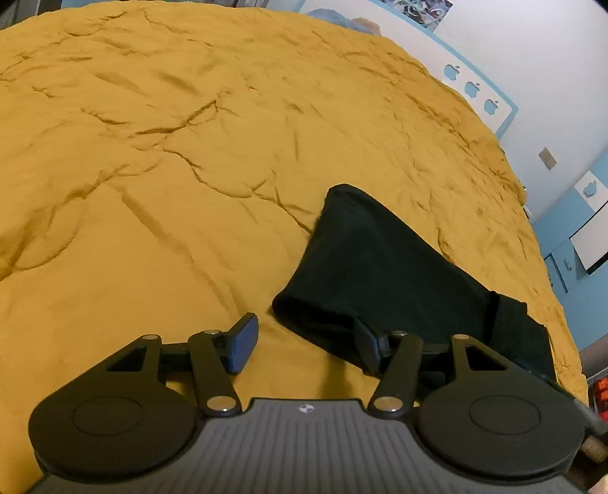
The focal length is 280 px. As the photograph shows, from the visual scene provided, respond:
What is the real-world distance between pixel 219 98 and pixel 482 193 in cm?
69.3

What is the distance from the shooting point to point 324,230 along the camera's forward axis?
0.771 ft

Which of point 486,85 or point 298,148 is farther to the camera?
point 486,85

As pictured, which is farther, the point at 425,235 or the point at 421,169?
the point at 421,169

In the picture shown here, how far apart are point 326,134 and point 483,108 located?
172.4 cm

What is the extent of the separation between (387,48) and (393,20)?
50.9 cm

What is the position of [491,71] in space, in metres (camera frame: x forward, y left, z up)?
(1.297, -1.223, 1.203)

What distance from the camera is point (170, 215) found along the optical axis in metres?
0.187

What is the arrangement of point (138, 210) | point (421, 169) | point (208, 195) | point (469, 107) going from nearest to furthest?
point (138, 210), point (208, 195), point (421, 169), point (469, 107)

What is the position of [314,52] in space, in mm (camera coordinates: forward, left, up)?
(816, -28, 700)

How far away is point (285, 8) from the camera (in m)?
1.427

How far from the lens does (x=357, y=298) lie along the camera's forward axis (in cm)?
20.8

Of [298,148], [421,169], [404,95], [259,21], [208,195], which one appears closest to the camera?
[208,195]

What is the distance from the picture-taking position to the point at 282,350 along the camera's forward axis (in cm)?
17.4

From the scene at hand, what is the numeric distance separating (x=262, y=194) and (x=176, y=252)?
0.339 feet

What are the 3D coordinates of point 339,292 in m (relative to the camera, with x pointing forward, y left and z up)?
(0.201, -0.024, -0.029)

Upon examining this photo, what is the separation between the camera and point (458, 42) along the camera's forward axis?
1271 millimetres

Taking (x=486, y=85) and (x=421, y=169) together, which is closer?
(x=421, y=169)

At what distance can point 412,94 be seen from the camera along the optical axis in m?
1.062

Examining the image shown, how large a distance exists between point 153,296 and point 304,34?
1.115 metres

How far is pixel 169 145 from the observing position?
231 mm

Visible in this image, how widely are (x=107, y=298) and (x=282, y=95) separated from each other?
16.51 inches

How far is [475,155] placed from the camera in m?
1.086
